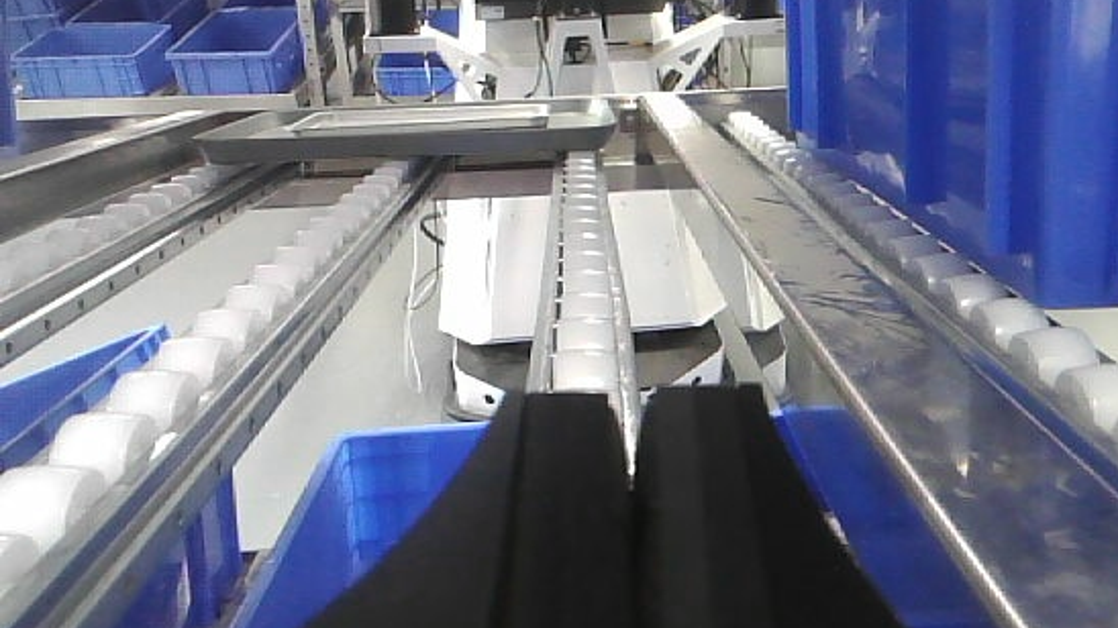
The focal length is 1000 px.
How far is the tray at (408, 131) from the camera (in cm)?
79.6
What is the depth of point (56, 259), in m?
0.557
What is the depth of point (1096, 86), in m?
0.353
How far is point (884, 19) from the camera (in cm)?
54.5
